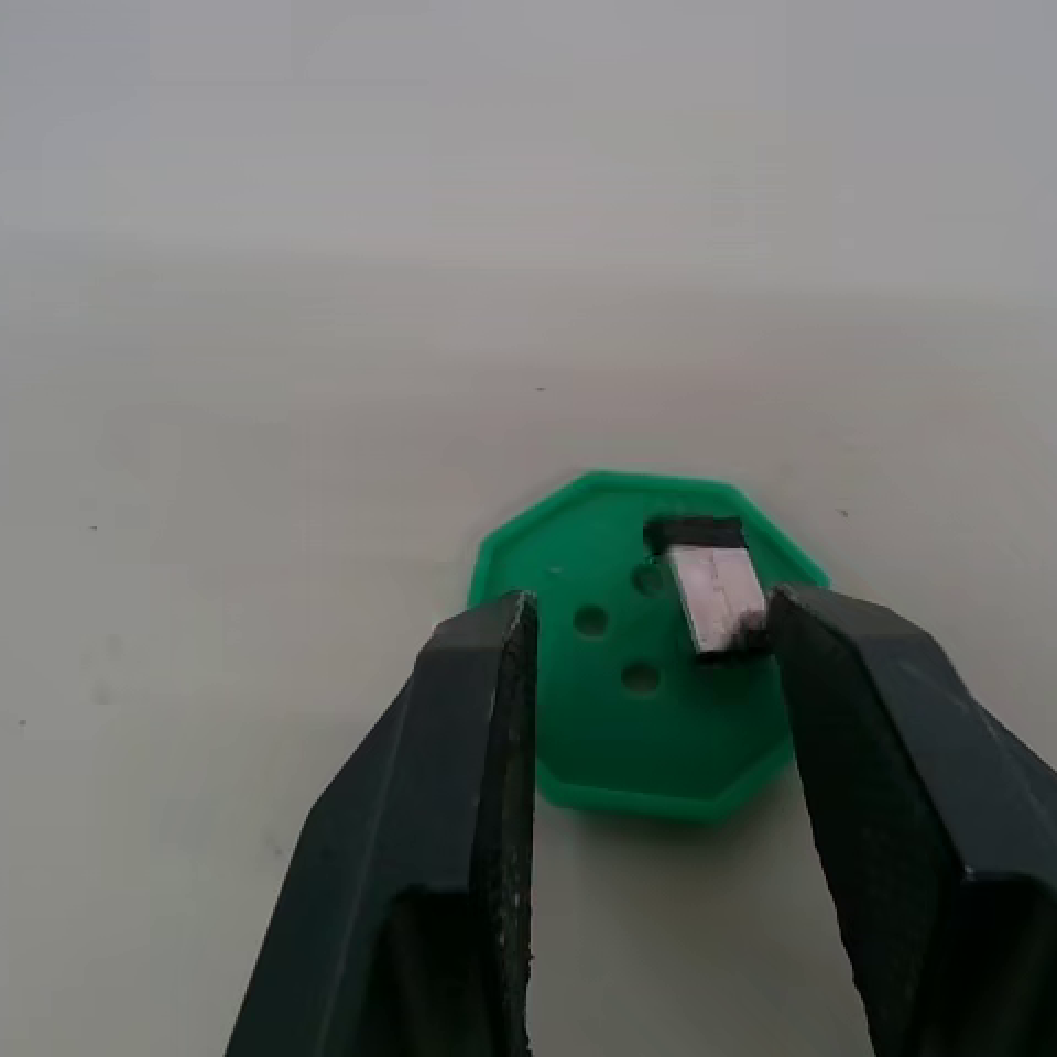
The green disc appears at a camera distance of 4.2 inches.
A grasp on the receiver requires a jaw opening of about 0.4 inches.
